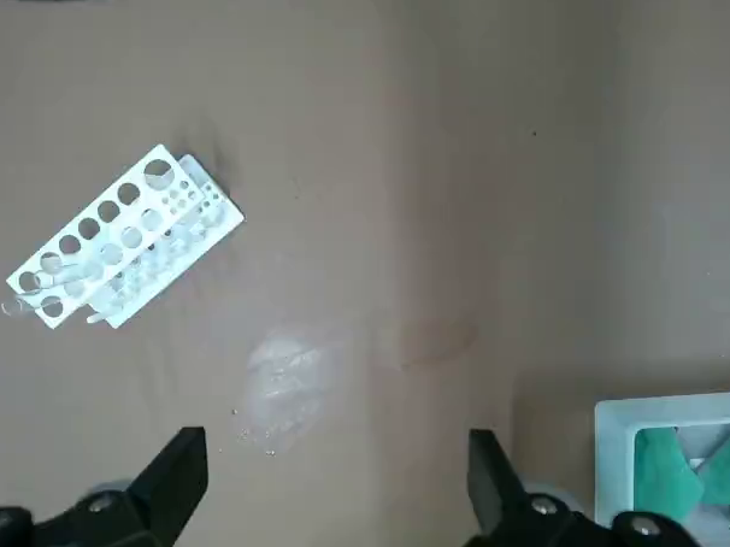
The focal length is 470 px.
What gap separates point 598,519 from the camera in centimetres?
63.3

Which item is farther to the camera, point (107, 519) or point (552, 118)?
point (552, 118)

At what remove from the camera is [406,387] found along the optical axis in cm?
61.1

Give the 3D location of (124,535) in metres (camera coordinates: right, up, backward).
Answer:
(-0.043, -0.047, -0.082)

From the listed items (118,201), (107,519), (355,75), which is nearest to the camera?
(107,519)

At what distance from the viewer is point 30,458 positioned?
616 mm

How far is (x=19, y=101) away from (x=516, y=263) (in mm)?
630

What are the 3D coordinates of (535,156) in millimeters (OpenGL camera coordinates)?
(208, 143, -573)

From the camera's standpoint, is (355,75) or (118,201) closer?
(118,201)

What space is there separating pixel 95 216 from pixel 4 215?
192mm

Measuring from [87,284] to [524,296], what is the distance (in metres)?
0.509

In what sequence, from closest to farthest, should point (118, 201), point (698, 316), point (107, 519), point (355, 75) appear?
point (107, 519), point (118, 201), point (355, 75), point (698, 316)

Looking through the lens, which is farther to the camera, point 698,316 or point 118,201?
point 698,316

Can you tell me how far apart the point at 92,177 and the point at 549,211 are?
0.563 metres

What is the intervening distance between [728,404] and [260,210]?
62.7 cm

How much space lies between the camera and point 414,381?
2.002ft

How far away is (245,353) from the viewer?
1.972ft

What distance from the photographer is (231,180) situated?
1.872 ft

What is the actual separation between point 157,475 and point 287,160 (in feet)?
1.629

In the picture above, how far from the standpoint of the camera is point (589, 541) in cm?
9.2

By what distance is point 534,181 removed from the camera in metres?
0.577

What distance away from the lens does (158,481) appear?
0.356 feet

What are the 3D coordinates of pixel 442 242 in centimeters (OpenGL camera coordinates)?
(9.7, 3.8, -58.6)
